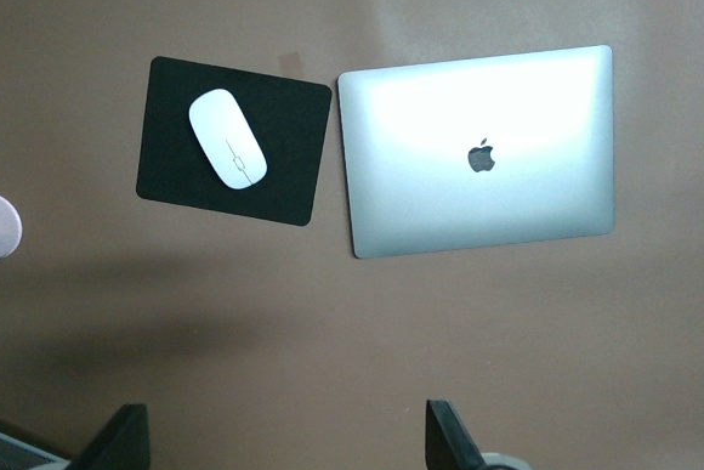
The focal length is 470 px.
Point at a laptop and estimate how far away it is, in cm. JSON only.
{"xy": [473, 153], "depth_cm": 52.6}
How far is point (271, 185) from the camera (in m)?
0.540
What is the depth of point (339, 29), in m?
0.514
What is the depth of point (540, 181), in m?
0.531
